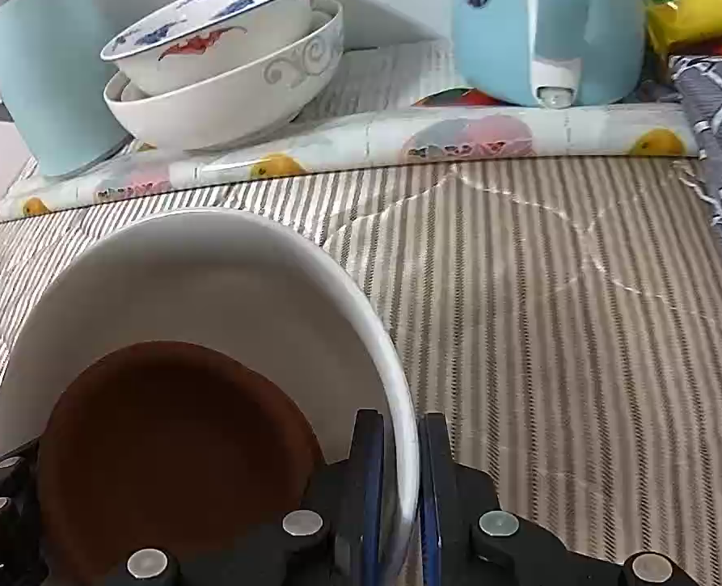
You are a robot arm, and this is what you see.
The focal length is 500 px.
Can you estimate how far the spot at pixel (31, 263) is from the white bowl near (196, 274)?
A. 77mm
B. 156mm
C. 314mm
C. 314mm
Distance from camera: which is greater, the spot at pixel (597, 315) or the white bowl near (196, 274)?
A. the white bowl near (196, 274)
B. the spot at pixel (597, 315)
B. the spot at pixel (597, 315)
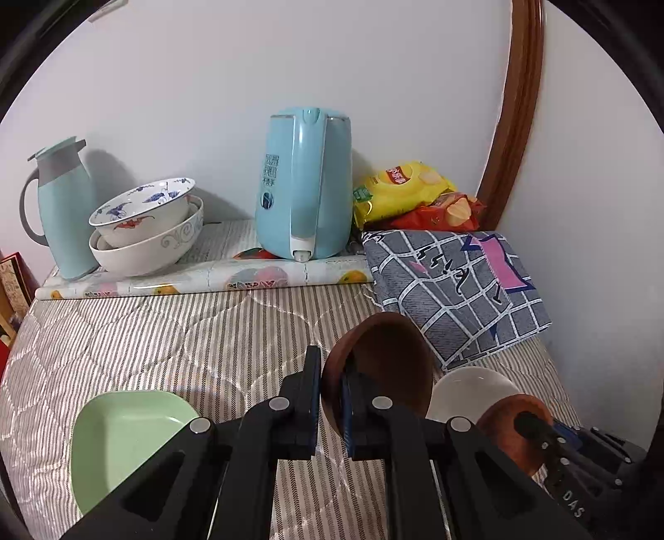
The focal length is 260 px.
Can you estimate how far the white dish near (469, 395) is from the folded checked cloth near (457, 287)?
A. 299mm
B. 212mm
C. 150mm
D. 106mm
C. 150mm
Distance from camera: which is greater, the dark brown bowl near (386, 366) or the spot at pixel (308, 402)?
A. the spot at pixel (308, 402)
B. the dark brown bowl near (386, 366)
B. the dark brown bowl near (386, 366)
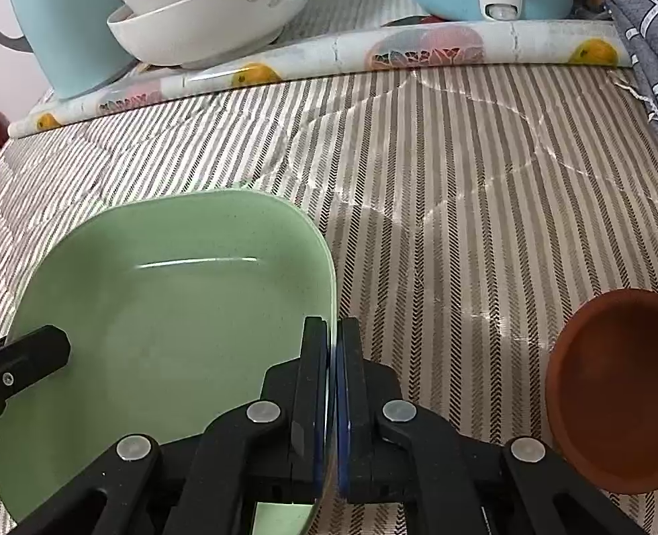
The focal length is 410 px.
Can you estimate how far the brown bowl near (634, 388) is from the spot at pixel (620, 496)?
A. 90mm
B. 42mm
B. 42mm
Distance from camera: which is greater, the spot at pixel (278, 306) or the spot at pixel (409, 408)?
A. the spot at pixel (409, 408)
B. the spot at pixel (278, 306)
B. the spot at pixel (278, 306)
